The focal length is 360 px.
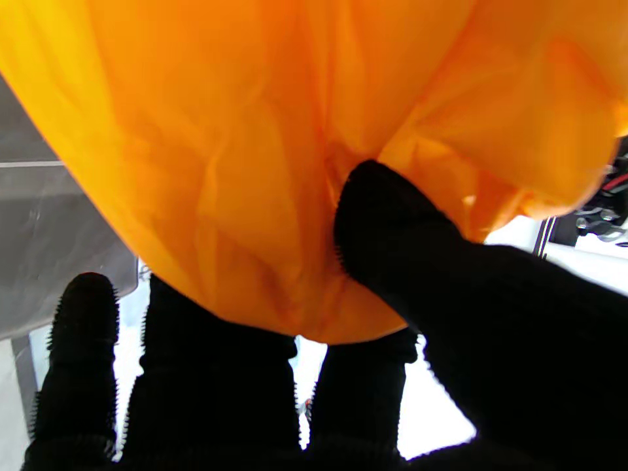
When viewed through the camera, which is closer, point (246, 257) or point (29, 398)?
point (246, 257)

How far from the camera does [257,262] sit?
0.296 feet

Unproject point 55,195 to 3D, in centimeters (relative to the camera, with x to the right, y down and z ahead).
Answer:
(-34.4, -5.4, 43.7)

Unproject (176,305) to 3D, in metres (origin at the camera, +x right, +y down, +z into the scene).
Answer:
(-0.037, 0.019, 0.093)

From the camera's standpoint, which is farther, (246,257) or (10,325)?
(10,325)

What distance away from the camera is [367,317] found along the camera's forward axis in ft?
0.32

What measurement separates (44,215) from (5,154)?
0.288ft

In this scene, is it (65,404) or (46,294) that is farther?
(46,294)

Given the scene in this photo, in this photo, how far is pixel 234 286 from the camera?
90mm

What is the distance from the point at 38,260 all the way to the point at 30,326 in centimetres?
9.1

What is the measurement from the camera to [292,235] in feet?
0.28

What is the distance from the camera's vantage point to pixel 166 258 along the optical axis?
8.8 cm

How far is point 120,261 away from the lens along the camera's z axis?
526mm

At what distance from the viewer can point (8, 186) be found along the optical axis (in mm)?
388

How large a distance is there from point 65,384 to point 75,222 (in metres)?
0.46

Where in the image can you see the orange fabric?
[269, 131]

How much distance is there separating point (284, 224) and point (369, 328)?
1.45 inches

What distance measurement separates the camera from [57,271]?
45.9 centimetres
